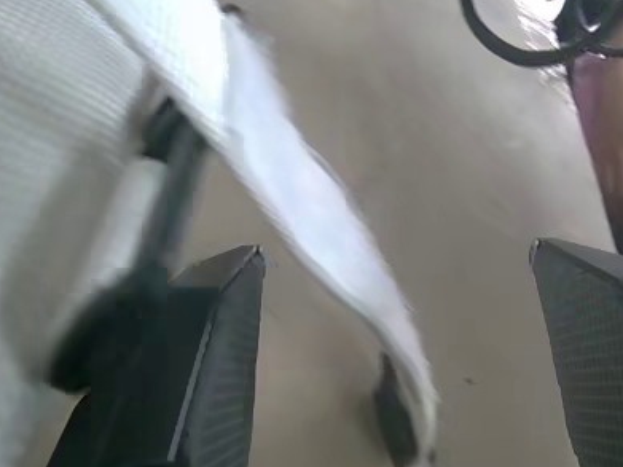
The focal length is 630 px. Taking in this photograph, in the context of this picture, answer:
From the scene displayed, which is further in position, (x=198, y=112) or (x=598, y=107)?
(x=598, y=107)

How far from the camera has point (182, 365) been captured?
2.63 inches

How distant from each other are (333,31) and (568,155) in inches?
4.76

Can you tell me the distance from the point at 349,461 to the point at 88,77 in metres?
0.09

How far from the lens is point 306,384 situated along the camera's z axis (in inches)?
5.39

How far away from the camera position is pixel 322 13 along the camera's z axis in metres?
0.24

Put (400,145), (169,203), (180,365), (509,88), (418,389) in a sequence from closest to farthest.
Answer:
(180,365) < (169,203) < (418,389) < (400,145) < (509,88)

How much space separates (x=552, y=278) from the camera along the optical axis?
0.320 ft

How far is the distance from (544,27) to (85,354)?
13.13 inches

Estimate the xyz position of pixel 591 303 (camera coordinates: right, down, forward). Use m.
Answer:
(0.036, 0.009, 0.079)

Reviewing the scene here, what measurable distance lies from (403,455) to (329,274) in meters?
0.07

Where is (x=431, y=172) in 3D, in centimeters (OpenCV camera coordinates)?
(4.1, -2.1, 21.1)

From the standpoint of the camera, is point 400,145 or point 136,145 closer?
point 136,145

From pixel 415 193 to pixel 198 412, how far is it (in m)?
0.15

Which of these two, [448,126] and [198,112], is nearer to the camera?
[198,112]

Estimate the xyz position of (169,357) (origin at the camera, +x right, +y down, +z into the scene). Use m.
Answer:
(-0.015, 0.013, 0.068)

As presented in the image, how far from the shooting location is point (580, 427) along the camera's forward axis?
3.21 inches

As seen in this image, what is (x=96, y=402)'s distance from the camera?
2.56 inches

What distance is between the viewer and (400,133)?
0.710 ft

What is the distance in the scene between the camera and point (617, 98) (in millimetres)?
748

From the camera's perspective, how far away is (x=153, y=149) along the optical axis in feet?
0.30

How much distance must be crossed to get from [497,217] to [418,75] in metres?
0.07

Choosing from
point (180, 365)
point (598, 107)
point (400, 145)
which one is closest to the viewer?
point (180, 365)
